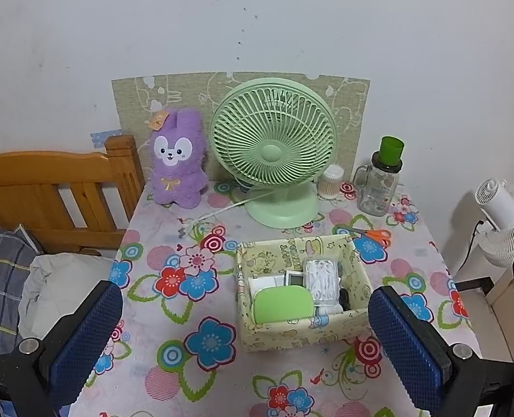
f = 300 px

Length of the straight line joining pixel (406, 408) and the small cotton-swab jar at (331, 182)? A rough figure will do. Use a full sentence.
The actual distance between pixel (406, 408) and the small cotton-swab jar at (331, 182) is close to 0.52m.

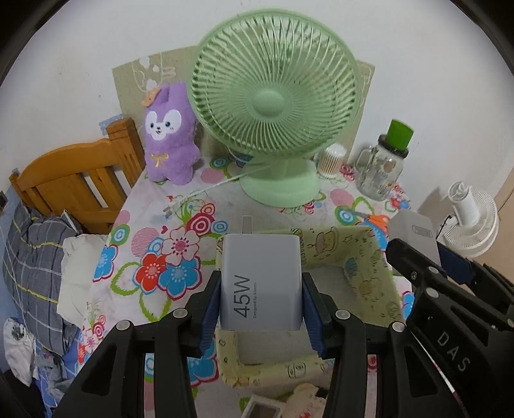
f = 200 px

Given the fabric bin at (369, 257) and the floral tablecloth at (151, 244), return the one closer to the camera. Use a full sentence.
Of the floral tablecloth at (151, 244) and the fabric bin at (369, 257), the one nearer the lens is the fabric bin.

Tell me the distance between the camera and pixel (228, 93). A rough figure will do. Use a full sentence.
Relative to the camera, pixel (228, 93) sits at a depth of 0.18m.

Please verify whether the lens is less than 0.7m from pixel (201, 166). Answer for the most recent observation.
Yes

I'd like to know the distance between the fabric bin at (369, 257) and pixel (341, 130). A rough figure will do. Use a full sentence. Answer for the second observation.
The distance of the fabric bin at (369, 257) from pixel (341, 130) is about 0.17m.

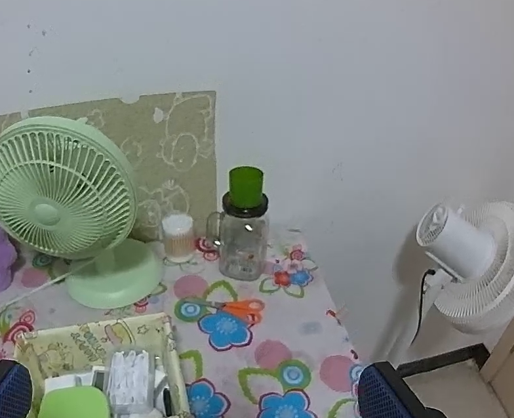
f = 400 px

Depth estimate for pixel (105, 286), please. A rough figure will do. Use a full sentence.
Along the camera's viewing axis, pixel (105, 286) is 0.62m out.

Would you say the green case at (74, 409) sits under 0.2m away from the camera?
No

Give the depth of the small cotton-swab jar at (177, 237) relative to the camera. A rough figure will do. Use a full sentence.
The camera is separated from the small cotton-swab jar at (177, 237) by 0.68m.

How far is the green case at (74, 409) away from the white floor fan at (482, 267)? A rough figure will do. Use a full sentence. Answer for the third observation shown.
Between the green case at (74, 409) and the white floor fan at (482, 267), the distance is 0.76m.

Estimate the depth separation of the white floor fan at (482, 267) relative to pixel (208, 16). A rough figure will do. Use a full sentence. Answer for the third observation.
The camera's distance to the white floor fan at (482, 267) is greater than its distance to pixel (208, 16) by 0.15m.

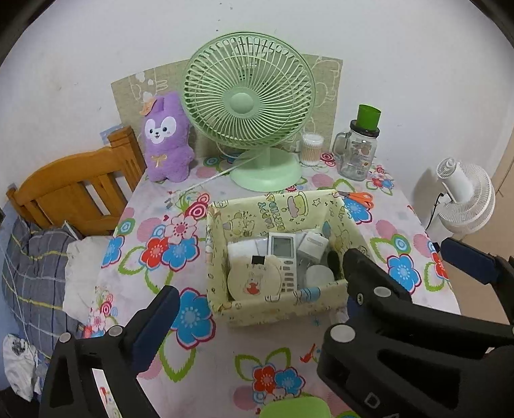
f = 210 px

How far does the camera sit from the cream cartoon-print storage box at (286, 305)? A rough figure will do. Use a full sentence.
Along the camera's viewing axis, the cream cartoon-print storage box at (286, 305) is 0.19m out.

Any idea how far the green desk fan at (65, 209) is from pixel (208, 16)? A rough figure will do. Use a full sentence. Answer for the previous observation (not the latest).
The distance separating the green desk fan at (65, 209) and pixel (208, 16) is roughly 0.37m.

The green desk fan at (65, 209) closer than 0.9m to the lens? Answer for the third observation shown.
Yes

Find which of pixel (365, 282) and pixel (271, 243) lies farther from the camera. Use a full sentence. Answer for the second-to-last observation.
As for pixel (365, 282) and pixel (271, 243), the farther away is pixel (365, 282).

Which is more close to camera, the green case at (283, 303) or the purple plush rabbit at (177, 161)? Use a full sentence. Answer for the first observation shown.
Out of the green case at (283, 303) and the purple plush rabbit at (177, 161), closest to the camera is the green case.

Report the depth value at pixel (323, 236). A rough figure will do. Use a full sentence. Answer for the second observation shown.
Pixel (323, 236) is at a depth of 0.23m.

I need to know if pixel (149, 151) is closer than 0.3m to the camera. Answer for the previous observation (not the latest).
No

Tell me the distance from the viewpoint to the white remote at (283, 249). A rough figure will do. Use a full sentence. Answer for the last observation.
The depth at the white remote at (283, 249) is 0.31m.

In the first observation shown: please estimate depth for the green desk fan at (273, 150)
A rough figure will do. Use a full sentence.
The estimated depth of the green desk fan at (273, 150) from the camera is 0.47m.

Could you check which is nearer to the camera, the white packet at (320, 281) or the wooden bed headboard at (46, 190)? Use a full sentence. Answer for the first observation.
Of the white packet at (320, 281) and the wooden bed headboard at (46, 190), nearest the camera position is the white packet.

